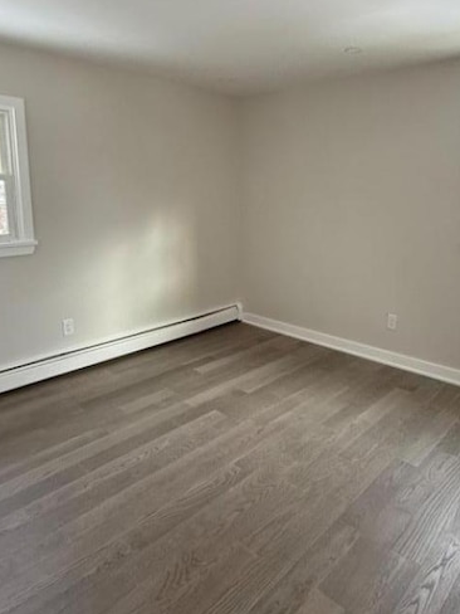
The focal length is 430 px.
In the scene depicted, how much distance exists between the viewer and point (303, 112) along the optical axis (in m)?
3.83

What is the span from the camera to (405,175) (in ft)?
10.7

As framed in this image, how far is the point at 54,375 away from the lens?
363 cm

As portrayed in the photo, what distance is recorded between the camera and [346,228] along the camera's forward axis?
3759 millimetres

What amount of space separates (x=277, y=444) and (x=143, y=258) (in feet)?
7.11

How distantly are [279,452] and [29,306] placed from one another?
7.20 ft

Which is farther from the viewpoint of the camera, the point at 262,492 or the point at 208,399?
the point at 208,399

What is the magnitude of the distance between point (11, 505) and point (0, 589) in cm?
48

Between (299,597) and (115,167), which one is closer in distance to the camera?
(299,597)

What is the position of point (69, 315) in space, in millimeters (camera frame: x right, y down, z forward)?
(-1290, 36, 3665)

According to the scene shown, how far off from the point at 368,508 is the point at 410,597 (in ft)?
1.46

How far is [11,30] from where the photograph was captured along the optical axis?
2689mm

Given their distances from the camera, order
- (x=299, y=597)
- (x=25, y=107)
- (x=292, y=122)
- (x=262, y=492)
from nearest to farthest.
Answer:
(x=299, y=597), (x=262, y=492), (x=25, y=107), (x=292, y=122)

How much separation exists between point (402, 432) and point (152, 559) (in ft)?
5.31

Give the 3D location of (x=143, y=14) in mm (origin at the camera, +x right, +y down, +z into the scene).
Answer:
(-482, -1665, 2295)

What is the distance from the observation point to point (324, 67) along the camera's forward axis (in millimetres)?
3211

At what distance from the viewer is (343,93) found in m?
3.49

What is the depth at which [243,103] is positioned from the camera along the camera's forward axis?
435 cm

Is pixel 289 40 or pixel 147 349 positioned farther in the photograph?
pixel 147 349

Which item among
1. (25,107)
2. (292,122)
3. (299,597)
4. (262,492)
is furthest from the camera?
(292,122)

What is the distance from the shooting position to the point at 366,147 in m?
3.45

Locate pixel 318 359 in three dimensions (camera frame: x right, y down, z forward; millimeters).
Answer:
(819, 446, 3860)

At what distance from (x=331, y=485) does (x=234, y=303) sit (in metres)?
2.85
